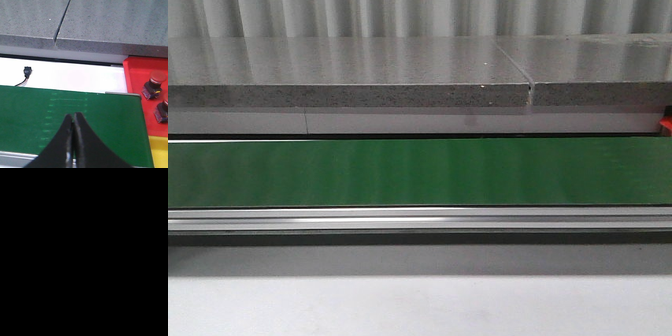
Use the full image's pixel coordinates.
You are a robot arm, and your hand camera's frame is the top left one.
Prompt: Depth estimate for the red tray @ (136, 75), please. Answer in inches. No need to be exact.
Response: It's roughly 21 inches from the lens.

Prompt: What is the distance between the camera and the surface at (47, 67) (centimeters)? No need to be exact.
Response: It's 54 centimeters away.

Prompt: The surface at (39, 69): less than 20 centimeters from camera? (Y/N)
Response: N

